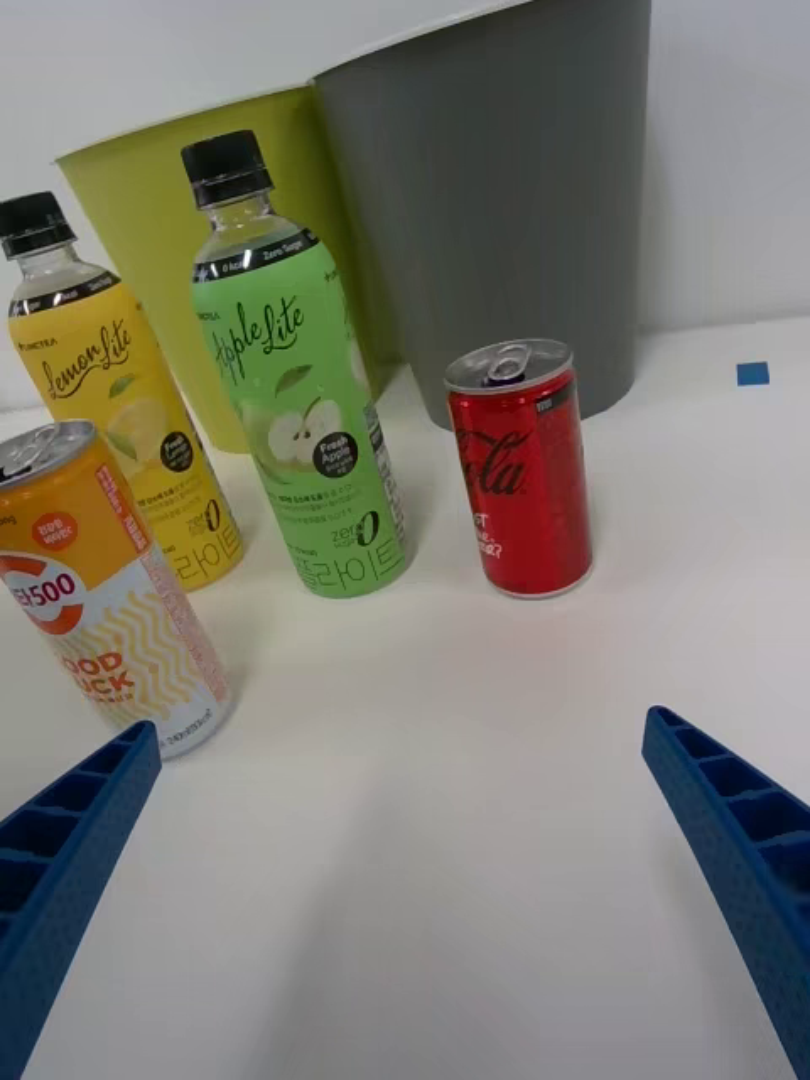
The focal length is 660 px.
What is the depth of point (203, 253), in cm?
26.7
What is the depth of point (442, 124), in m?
0.339
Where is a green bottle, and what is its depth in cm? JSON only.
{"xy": [274, 313], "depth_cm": 26.1}
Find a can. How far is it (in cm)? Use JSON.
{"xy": [515, 426], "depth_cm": 25.3}
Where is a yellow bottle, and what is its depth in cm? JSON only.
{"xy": [80, 340], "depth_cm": 30.1}
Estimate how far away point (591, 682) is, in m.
0.256
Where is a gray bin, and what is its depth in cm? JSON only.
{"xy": [513, 171], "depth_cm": 35.0}
